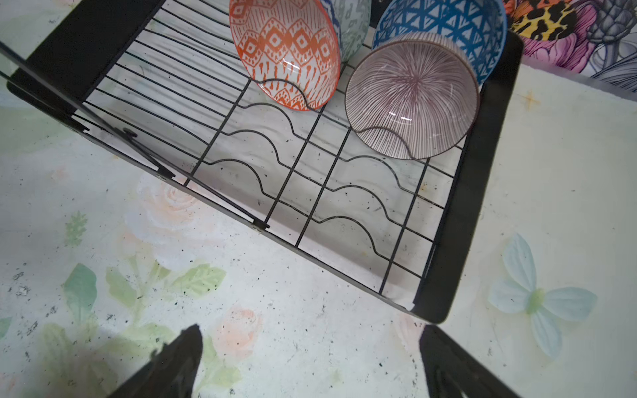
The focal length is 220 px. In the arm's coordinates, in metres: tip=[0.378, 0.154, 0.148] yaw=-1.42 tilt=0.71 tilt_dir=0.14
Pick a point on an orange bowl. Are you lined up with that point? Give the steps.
Orange bowl: at (284, 35)
Where the gripper would land if lowered vertically: (307, 298)
Offset right in the image ≈ -0.027 m
Offset up in the image ≈ 0.259 m
Image right, in the arm's axes = (cos(yaw), sin(yaw)) = (cos(-1.42), sin(-1.42)) = (0.150, -0.989)
Image up, in the arm's axes = (-sin(yaw), cos(yaw)) = (0.989, 0.150)
Move = offset right * image right + offset up * image up = -0.027 * (0.150, -0.989) + 0.259 * (0.989, 0.150) = (0.252, 0.066) m
Goal = tip + move = (0.378, 0.154) + (0.252, 0.066) = (0.630, 0.220) m
Length of the move = sqrt(0.252^2 + 0.066^2) = 0.260 m
Lined up (within 0.02 m)? 0.260 >= 0.02, so no
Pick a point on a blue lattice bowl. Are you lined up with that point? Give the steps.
Blue lattice bowl: at (469, 21)
Where the gripper would land if lowered vertically: (307, 298)
Offset right in the image ≈ 0.161 m
Offset up in the image ≈ 0.252 m
Image right, in the arm's axes = (cos(yaw), sin(yaw)) = (cos(-1.42), sin(-1.42)) = (0.150, -0.989)
Image up, in the arm's axes = (-sin(yaw), cos(yaw)) = (0.989, 0.150)
Move = offset right * image right + offset up * image up = 0.161 * (0.150, -0.989) + 0.252 * (0.989, 0.150) = (0.273, -0.121) m
Goal = tip + move = (0.378, 0.154) + (0.273, -0.121) = (0.651, 0.033) m
Length of the move = sqrt(0.273^2 + (-0.121)^2) = 0.299 m
Lined up (within 0.02 m)? 0.299 >= 0.02, so no
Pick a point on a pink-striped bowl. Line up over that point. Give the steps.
Pink-striped bowl: at (412, 94)
Where the gripper would land if lowered vertically: (307, 298)
Offset right in the image ≈ 0.110 m
Offset up in the image ≈ 0.195 m
Image right, in the arm's axes = (cos(yaw), sin(yaw)) = (cos(-1.42), sin(-1.42)) = (0.150, -0.989)
Image up, in the arm's axes = (-sin(yaw), cos(yaw)) = (0.989, 0.150)
Move = offset right * image right + offset up * image up = 0.110 * (0.150, -0.989) + 0.195 * (0.989, 0.150) = (0.209, -0.080) m
Goal = tip + move = (0.378, 0.154) + (0.209, -0.080) = (0.587, 0.074) m
Length of the move = sqrt(0.209^2 + (-0.080)^2) = 0.224 m
Lined up already (within 0.02 m)? 0.224 >= 0.02, so no
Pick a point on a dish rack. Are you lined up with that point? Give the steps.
Dish rack: at (136, 72)
Where the gripper would land if lowered vertically: (307, 298)
Offset right in the image ≈ -0.204 m
Offset up in the image ≈ 0.239 m
Image right, in the arm's axes = (cos(yaw), sin(yaw)) = (cos(-1.42), sin(-1.42)) = (0.150, -0.989)
Image up, in the arm's axes = (-sin(yaw), cos(yaw)) = (0.989, 0.150)
Move = offset right * image right + offset up * image up = -0.204 * (0.150, -0.989) + 0.239 * (0.989, 0.150) = (0.206, 0.238) m
Goal = tip + move = (0.378, 0.154) + (0.206, 0.238) = (0.584, 0.392) m
Length of the move = sqrt(0.206^2 + 0.238^2) = 0.315 m
Lined up (within 0.02 m)? 0.315 >= 0.02, so no
